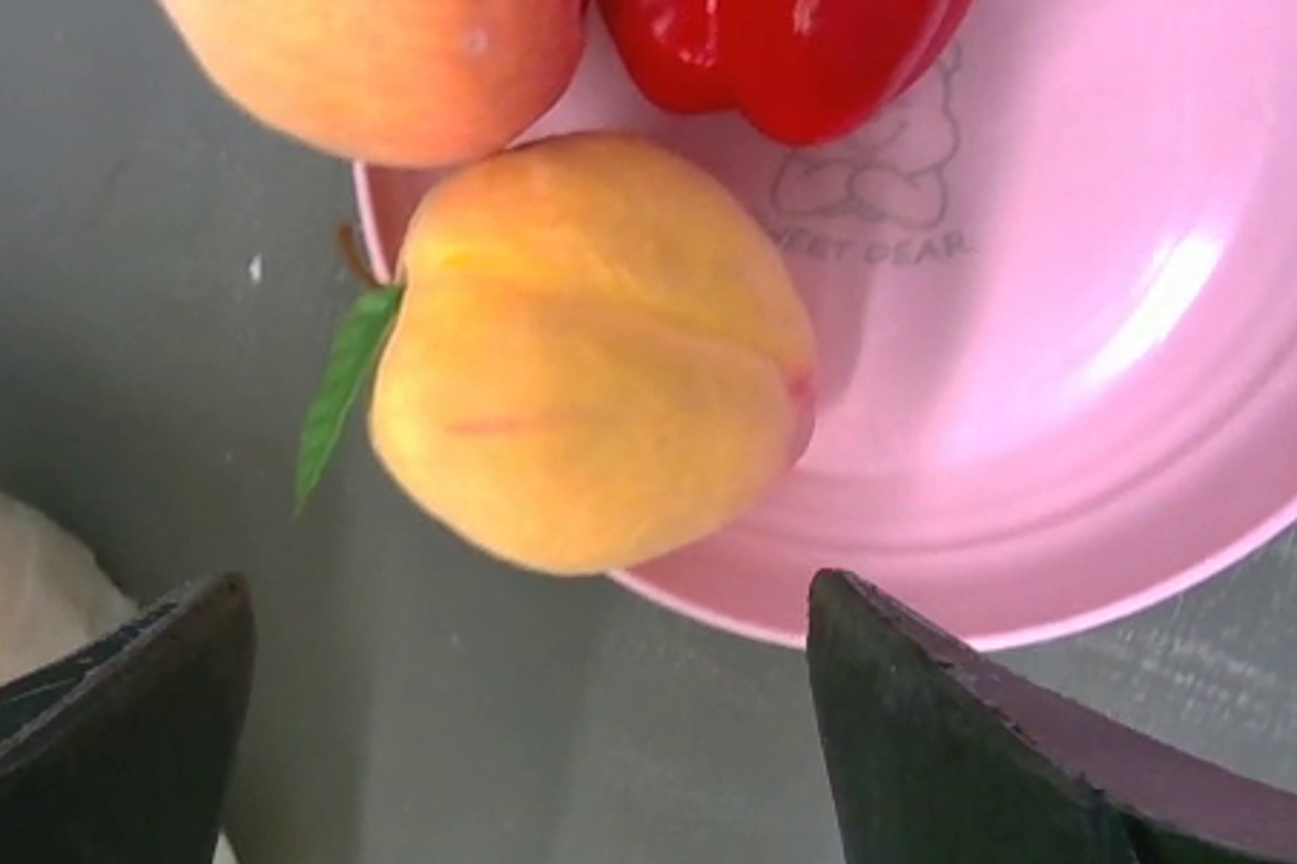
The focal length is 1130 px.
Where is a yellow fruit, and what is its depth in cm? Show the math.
Location: (595, 354)
Edge pixels: (556, 572), (646, 142)
Span in pixels = √((646 − 556)² + (572 − 142)²) = 439 px
Physical span ≈ 7.3 cm
Distance = focal length × physical span ÷ span in pixels = 1130 × 7.3 ÷ 439 = 18.8 cm
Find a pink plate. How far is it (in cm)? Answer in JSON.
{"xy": [1189, 322], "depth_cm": 20.5}
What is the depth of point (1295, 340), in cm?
19.5
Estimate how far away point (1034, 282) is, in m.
0.214
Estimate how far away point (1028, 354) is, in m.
0.218
